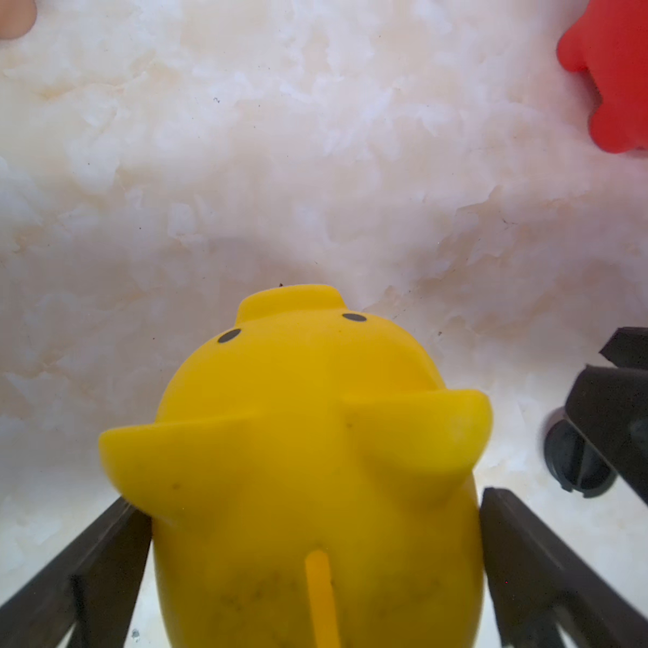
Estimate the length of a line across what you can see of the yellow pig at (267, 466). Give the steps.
Real span ≈ 7.4 cm
Edges: (104, 466), (473, 466)
Span in the image = 473 − 104 = 369 px
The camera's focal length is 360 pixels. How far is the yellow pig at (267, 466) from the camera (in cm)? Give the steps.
Distance from the camera = focal length × real span ÷ span in the image = 360 × 7.4 ÷ 369 = 7.2 cm
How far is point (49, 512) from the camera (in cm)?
16.3
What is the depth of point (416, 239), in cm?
19.1
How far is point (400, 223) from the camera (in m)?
0.191
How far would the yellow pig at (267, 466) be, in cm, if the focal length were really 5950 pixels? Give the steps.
Distance from the camera = focal length × real span ÷ span in the image = 5950 × 7.4 ÷ 369 = 119.3 cm
